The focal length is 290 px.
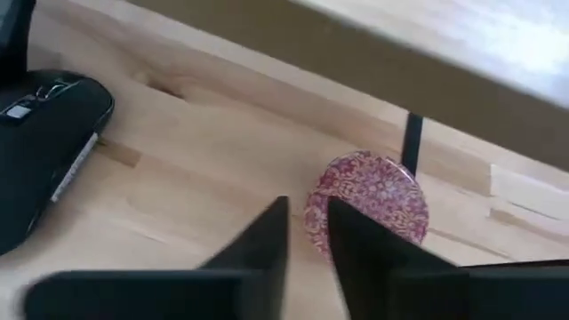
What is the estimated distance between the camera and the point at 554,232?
196 mm

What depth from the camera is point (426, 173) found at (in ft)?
0.660

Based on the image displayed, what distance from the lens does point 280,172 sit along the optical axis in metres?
0.185

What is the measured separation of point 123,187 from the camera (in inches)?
6.62

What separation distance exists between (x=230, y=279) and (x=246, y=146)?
0.159 m

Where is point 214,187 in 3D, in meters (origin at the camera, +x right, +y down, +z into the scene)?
(-0.041, 0.016, 0.175)

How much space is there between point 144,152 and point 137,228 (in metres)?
0.047

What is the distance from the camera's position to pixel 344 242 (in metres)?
0.080

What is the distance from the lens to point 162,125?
188 millimetres

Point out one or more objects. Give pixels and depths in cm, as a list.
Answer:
- black shelf leg [411, 143]: 21.0 cm

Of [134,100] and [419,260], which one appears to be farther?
[134,100]

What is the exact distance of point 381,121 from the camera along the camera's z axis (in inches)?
8.45

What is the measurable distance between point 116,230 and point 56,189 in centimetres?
3.6

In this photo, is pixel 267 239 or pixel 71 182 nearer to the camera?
pixel 267 239

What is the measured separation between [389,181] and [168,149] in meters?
0.133

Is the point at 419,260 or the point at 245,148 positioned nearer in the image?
the point at 419,260

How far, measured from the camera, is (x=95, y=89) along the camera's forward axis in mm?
175

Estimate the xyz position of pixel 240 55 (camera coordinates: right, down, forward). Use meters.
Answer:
(-0.033, -0.082, 0.222)
